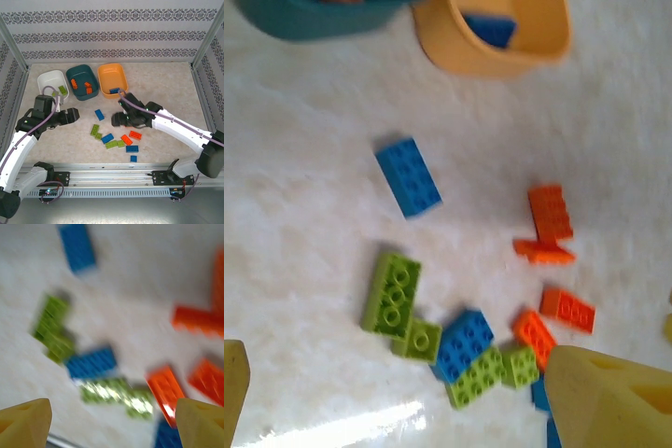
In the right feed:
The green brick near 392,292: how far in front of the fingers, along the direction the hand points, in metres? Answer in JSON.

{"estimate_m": 0.172}

